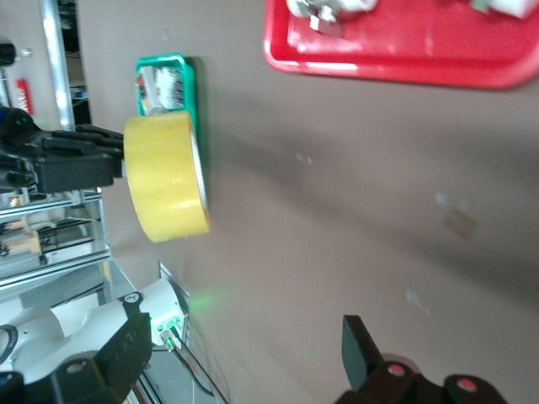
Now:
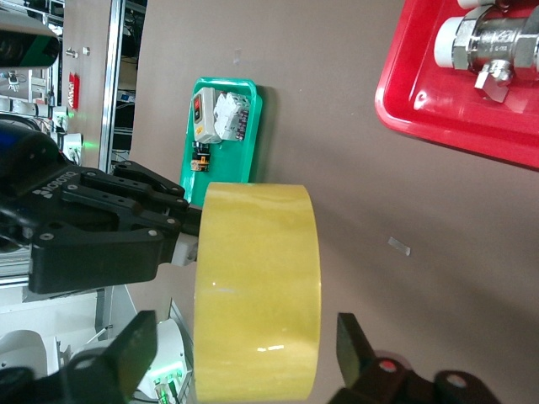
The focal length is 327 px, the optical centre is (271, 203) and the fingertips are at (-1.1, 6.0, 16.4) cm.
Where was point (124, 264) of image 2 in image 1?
[90, 174]
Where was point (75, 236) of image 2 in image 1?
[57, 159]
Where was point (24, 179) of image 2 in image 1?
[17, 136]
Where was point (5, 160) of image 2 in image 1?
[3, 125]
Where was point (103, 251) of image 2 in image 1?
[76, 166]
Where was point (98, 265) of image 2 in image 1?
[75, 174]
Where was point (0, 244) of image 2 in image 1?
[12, 179]
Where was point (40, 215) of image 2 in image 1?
[33, 154]
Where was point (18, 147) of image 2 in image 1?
[8, 117]
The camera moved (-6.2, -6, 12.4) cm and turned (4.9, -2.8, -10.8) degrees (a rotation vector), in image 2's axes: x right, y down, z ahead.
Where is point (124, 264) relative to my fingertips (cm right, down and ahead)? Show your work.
In image 1: (90, 174)
Lens distortion: small
With the camera's turn undone = (90, 174) rotated by (-4.9, 2.8, 10.8) degrees = (117, 171)
Parallax in y = 171 − 264 = -93 px
Pixels from centre = 171 − 203 = -32 px
Depth = (focal length × move down − pixels from centre × move ahead) ÷ parallax = (327 × (-6) − (-32) × 12.4) ÷ (-93) = (-1962 − (-396.8)) ÷ (-93) = -1565.2 ÷ (-93) = 16.8 cm
Right of the camera = (x − centre x) × depth ÷ focal length = (124 − 271) × 16.8 ÷ 327 = -7.6 cm
Down from the camera = (y − centre y) × depth ÷ focal length = (264 − 203) × 16.8 ÷ 327 = 3.1 cm
Offset = (right, down, depth) − fingertips = (-7.6, 3.1, 16.8) − (-1.1, 6.0, 16.4) = (-6.5, -2.9, 0.4) cm
Is that point where the fingertips would close? no
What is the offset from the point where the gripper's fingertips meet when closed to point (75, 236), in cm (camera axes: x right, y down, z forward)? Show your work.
In image 1: (57, 159)
Lens distortion: small
With the camera's turn undone = (57, 159) rotated by (-4.9, 2.8, 10.8) degrees = (90, 152)
Parallax in y = 152 − 236 = -84 px
Pixels from centre = 152 − 203 = -51 px
Depth = (focal length × move down − pixels from centre × move ahead) ÷ parallax = (327 × (-6) − (-51) × 12.4) ÷ (-84) = (-1962 − (-632.4)) ÷ (-84) = -1329.6 ÷ (-84) = 15.8 cm
Right of the camera = (x − centre x) × depth ÷ focal length = (75 − 271) × 15.8 ÷ 327 = -9.5 cm
Down from the camera = (y − centre y) × depth ÷ focal length = (236 − 203) × 15.8 ÷ 327 = 1.6 cm
Offset = (right, down, depth) − fingertips = (-9.5, 1.6, 15.8) − (-1.1, 6.0, 16.4) = (-8.4, -4.4, -0.6) cm
Is that point where the fingertips would close? no
